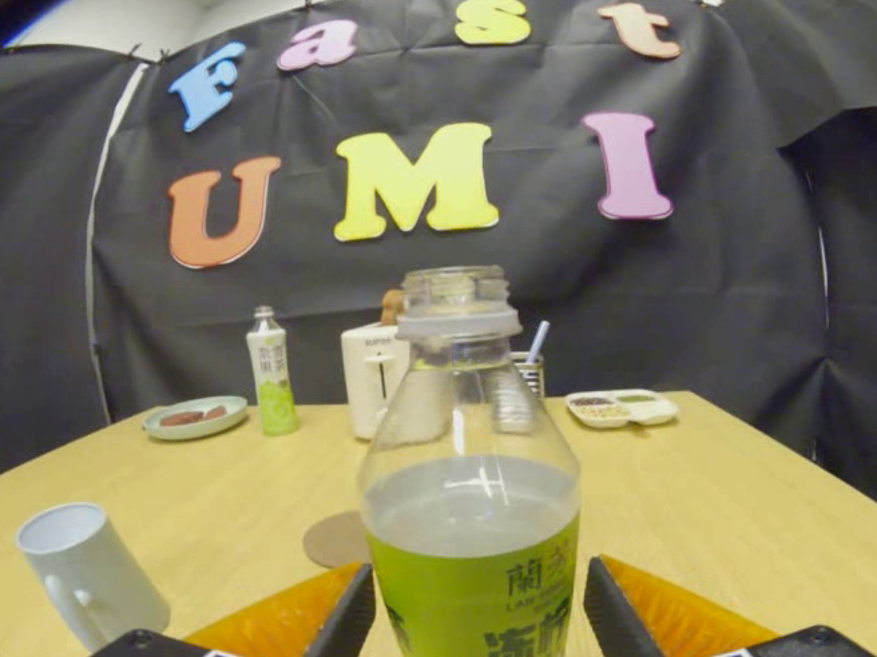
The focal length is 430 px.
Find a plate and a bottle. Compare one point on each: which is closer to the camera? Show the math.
Plate: at (618, 406), depth: about 58.8 cm
Bottle: at (469, 470), depth: about 10.7 cm
Depths: 10.7 < 58.8
Answer: bottle
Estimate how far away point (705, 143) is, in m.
0.640
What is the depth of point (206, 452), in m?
0.513
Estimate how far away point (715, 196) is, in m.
0.666
